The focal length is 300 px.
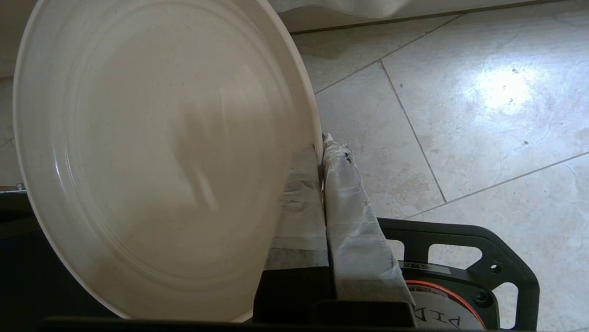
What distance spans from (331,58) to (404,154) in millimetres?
259

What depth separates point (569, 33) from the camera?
0.519 metres

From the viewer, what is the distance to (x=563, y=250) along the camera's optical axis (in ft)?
1.891

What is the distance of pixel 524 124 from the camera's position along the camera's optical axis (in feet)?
1.836

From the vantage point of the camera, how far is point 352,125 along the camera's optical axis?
64.8cm

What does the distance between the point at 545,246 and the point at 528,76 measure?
333 mm

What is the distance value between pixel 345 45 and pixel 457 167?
345 millimetres

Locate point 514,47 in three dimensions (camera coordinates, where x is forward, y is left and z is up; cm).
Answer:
(54.3, -40.5, 22.4)

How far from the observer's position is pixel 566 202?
0.562 meters

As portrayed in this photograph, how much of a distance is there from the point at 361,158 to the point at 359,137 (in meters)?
0.048

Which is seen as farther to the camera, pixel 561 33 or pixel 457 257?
pixel 457 257

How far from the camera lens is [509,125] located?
56.7 centimetres

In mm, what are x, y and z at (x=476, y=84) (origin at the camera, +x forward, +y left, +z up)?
(571, -349, 162)

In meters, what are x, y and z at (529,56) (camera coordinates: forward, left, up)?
(0.539, -0.430, 0.205)

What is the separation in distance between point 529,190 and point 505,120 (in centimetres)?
14.7

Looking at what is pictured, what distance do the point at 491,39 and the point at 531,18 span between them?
0.069 m

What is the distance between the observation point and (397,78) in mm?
608

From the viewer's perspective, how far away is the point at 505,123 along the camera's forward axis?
1.864 ft

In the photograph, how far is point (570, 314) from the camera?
59.1 centimetres
